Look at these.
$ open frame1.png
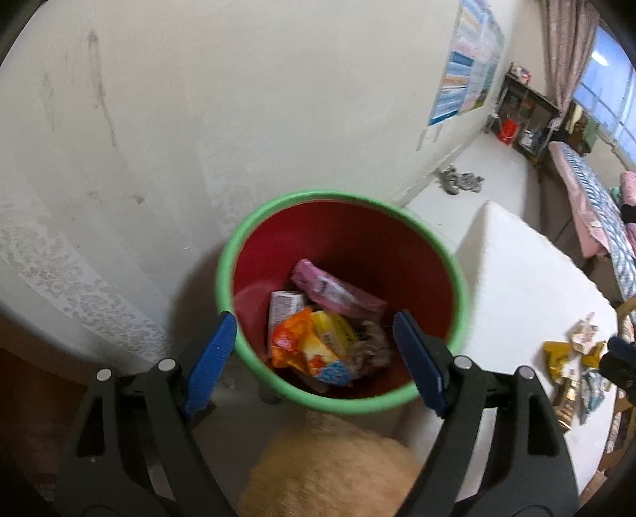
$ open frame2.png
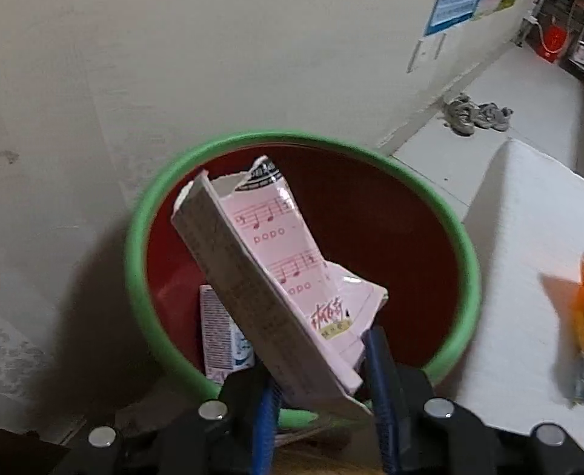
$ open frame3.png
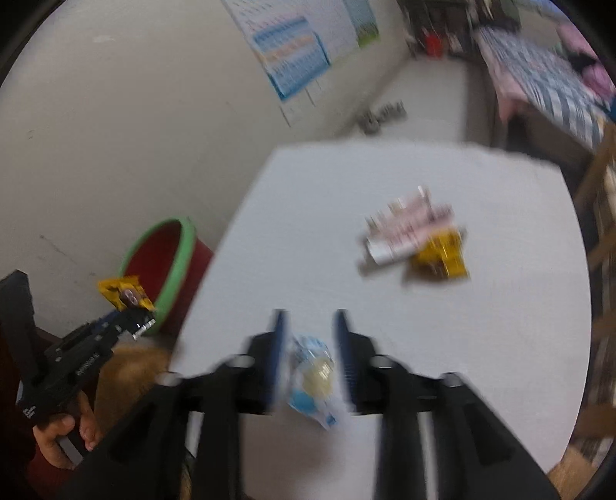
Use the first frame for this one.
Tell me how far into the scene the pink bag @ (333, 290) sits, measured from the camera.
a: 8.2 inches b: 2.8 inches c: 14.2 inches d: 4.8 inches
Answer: c
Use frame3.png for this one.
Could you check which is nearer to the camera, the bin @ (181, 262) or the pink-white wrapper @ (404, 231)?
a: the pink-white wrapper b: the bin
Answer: a
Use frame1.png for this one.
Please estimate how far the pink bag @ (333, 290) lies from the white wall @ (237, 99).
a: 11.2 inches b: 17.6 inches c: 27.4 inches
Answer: a
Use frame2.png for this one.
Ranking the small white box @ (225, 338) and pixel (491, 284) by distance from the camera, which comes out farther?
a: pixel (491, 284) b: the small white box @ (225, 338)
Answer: b
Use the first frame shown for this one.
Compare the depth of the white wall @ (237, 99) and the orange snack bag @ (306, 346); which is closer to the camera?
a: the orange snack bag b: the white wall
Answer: b
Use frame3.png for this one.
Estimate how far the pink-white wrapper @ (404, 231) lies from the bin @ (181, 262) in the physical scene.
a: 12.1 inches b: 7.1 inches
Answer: a
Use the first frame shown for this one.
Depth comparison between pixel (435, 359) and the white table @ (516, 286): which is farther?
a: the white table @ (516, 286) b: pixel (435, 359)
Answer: a
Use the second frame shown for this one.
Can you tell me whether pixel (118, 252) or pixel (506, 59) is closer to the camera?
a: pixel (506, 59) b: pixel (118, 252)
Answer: b
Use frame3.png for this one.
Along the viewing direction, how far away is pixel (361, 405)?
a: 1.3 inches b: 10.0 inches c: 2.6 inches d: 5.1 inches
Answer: c
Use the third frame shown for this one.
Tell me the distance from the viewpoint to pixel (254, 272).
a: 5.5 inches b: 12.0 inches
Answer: b
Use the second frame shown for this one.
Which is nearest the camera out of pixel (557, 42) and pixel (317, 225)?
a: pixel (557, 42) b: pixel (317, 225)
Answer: b
